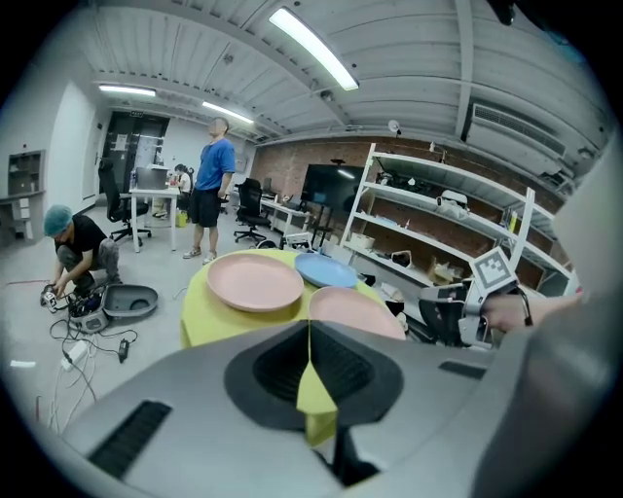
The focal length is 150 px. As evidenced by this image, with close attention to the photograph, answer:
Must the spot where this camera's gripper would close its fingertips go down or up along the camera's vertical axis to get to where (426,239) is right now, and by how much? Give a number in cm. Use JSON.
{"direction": "up", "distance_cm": 14.4}

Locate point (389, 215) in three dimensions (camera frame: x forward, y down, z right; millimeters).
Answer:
(2125, -520, 1263)

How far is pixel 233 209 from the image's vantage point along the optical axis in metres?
4.57

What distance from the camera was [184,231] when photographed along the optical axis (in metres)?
2.14

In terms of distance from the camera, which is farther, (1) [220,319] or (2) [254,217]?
(2) [254,217]

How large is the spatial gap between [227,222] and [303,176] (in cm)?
219.4

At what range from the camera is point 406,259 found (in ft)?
5.28

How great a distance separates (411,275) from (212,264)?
1794 millimetres

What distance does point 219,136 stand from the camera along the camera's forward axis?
1.18 m

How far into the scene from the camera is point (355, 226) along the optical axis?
97.79 inches

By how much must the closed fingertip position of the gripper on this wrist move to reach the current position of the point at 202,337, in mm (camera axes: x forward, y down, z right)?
(82, 99, -188)

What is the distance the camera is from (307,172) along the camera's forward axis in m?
2.62

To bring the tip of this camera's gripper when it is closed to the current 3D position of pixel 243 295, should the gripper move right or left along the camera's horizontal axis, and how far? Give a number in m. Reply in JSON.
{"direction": "left", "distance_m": 0.163}

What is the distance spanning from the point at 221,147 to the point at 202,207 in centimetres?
65.0

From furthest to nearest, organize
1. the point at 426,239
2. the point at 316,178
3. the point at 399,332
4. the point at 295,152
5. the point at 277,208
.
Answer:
1. the point at 295,152
2. the point at 277,208
3. the point at 316,178
4. the point at 426,239
5. the point at 399,332

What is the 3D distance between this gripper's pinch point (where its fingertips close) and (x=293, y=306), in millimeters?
253

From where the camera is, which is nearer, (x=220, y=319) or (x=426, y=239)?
(x=220, y=319)

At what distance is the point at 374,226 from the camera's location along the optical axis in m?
2.29

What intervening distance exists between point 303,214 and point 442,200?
88.95 inches

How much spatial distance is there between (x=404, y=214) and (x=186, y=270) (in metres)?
2.96

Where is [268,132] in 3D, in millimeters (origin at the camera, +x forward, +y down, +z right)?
(3823, -3638, -1307)

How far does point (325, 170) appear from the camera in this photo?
2353mm

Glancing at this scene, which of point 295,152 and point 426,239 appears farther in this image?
point 295,152

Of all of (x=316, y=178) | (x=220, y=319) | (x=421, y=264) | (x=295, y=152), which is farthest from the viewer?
(x=295, y=152)

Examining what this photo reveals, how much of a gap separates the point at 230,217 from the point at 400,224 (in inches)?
164.02

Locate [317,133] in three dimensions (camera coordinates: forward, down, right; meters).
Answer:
(2.808, -2.581, 0.179)

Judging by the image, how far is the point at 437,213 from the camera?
166.0cm
